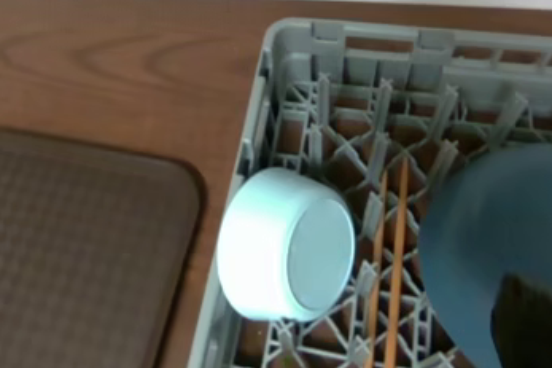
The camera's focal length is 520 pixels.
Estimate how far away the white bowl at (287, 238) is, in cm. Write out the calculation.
Physical size ≈ 10.5 cm
Opposite edges: (285, 171), (285, 317)
Size in the image = 317 − 171 = 146 px
Depth = focal length × physical size / size in the image = 520 × 10.5 / 146 = 37.4 cm
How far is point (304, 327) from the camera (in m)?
0.429
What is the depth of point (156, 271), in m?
0.480
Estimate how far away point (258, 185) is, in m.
0.382
